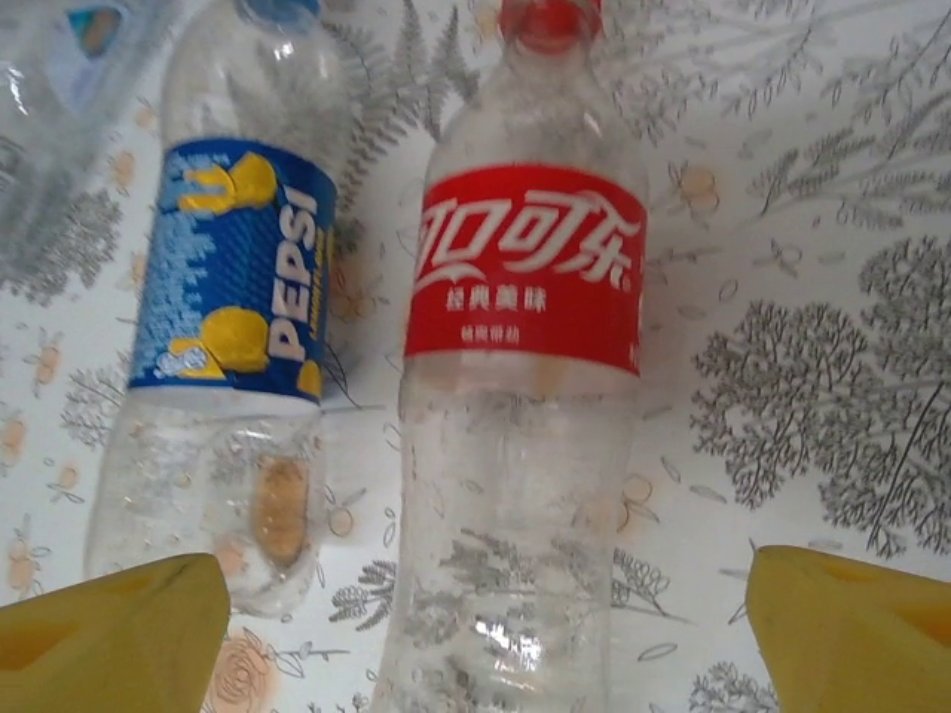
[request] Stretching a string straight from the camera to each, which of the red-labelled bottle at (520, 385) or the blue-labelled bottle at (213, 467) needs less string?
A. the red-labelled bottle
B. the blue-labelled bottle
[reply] A.
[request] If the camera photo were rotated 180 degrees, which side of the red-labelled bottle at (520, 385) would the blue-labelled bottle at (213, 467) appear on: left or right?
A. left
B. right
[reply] B.
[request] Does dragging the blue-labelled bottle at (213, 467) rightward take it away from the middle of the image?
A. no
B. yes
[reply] A.
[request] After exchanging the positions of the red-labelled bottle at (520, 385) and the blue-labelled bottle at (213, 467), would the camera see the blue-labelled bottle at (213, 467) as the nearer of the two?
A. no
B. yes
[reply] B.
